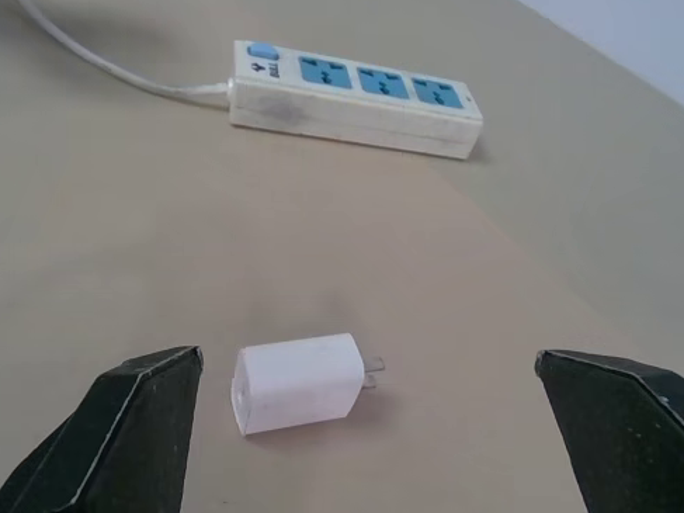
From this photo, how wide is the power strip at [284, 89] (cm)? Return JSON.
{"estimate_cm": 5}
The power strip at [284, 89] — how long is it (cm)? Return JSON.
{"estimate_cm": 17}
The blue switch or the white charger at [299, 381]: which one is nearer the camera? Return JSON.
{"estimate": "white charger"}
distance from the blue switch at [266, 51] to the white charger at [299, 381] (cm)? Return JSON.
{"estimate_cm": 25}
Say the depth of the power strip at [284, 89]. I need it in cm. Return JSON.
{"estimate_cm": 34}
